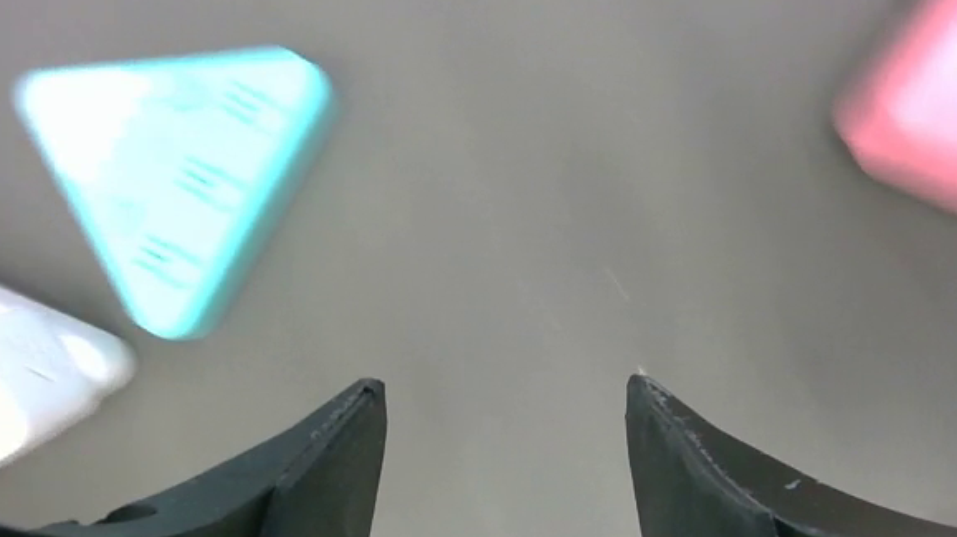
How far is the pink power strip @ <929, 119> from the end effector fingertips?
I'd put it at 235 millimeters.
